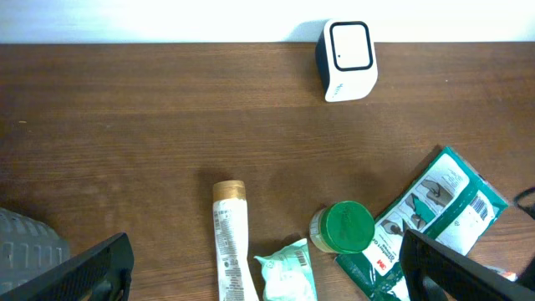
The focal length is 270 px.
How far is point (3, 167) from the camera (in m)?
0.40
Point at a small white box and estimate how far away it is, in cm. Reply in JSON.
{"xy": [346, 61], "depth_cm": 46.1}
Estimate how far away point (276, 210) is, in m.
0.43
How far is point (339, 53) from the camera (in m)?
0.46
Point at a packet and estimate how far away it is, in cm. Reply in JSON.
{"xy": [287, 267], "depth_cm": 36.6}
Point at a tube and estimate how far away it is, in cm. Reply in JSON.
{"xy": [236, 287], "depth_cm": 35.0}
